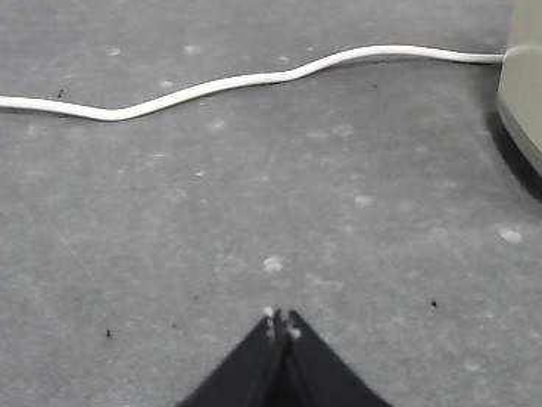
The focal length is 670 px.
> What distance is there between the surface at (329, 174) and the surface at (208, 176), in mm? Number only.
73
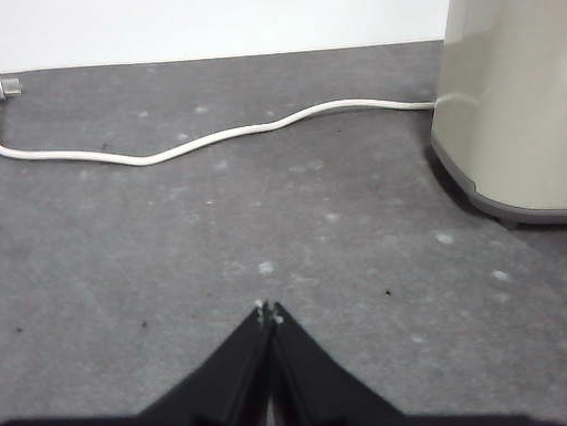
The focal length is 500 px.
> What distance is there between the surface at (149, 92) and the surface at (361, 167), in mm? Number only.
315
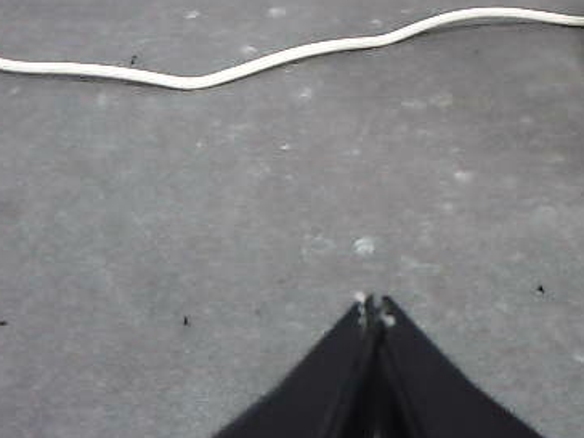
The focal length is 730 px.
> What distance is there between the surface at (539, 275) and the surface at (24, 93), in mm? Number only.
335
